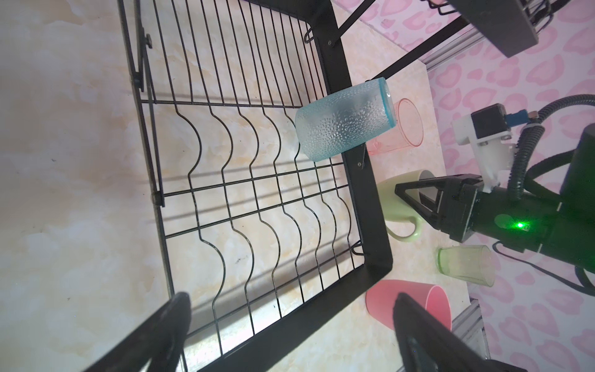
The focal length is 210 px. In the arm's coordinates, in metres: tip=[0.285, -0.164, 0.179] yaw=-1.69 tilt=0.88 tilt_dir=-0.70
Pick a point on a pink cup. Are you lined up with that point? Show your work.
Pink cup: at (428, 295)
Spot straight below the gripper: (203, 267)
Error right in the picture: about 0.278 m
Error up in the picture: about -0.044 m
Picture right, in the arm's axes = (cos(yaw), sin(yaw)) = (cos(-1.69), sin(-1.69)) = (-0.119, -0.993)
Picture up, in the arm's axes = (-sin(yaw), cos(yaw)) = (0.993, -0.119)
Move = error right * picture right + error up * picture up = 0.278 * (-0.119, -0.993) + (-0.044) * (0.993, -0.119) = (-0.077, -0.271) m
New position = tip + move = (0.285, -0.164) + (-0.077, -0.271) = (0.208, -0.435) m
Distance to move = sqrt((-0.077)^2 + (-0.271)^2) = 0.282 m
Lined up (within 0.02 m)? 0.282 >= 0.02, so no
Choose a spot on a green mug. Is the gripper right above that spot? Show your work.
Green mug: at (397, 212)
Spot straight below the gripper: (203, 267)
Error right in the picture: about 0.289 m
Error up in the picture: about 0.068 m
Picture right, in the arm's axes = (cos(yaw), sin(yaw)) = (cos(-1.69), sin(-1.69)) = (-0.119, -0.993)
Picture up, in the arm's axes = (-sin(yaw), cos(yaw)) = (0.993, -0.119)
Move = error right * picture right + error up * picture up = 0.289 * (-0.119, -0.993) + 0.068 * (0.993, -0.119) = (0.033, -0.295) m
New position = tip + move = (0.285, -0.164) + (0.033, -0.295) = (0.318, -0.459) m
Distance to move = sqrt(0.033^2 + (-0.295)^2) = 0.297 m
Lined up (within 0.02 m)? 0.297 >= 0.02, so no
